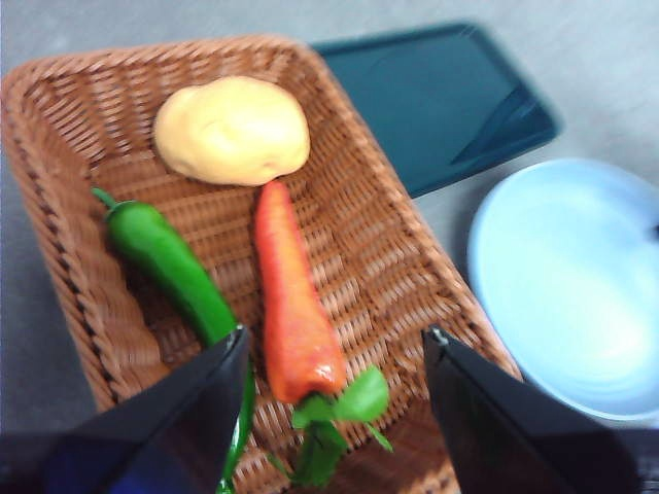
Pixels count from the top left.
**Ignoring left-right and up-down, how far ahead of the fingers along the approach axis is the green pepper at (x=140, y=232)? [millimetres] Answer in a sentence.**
Measured along the approach axis, the fingertips are short of the green pepper at (x=140, y=232) by 124 millimetres.

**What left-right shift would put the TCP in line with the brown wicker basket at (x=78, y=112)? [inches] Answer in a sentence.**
The arm's lateral step to align the jaws with the brown wicker basket at (x=78, y=112) is 6.0 inches left.

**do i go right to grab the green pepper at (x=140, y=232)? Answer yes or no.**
no

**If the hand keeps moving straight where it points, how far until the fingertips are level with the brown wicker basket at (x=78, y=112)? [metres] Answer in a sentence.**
For the fingertips to be even with the brown wicker basket at (x=78, y=112), the arm must advance 0.172 metres.

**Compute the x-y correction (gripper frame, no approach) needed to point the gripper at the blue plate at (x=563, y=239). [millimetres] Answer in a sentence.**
The sideways and vertical offset from the gripper's axis to the blue plate at (x=563, y=239) is 198 millimetres right and 65 millimetres down.

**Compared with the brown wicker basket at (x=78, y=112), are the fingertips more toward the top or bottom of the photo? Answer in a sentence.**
The fingertips are closer to the bottom edge than the brown wicker basket at (x=78, y=112).

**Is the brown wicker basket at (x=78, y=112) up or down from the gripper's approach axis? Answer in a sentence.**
In the gripper's frame, the vertical direction toward the brown wicker basket at (x=78, y=112) is up.

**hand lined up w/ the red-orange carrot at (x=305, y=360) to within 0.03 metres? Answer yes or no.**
no

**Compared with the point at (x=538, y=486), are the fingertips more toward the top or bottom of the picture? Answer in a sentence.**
The fingertips are nearer the top of the picture than the point at (x=538, y=486).

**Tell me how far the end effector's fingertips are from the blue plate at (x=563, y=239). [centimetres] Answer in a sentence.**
From the end effector fingertips to the blue plate at (x=563, y=239) it is 34.2 centimetres.

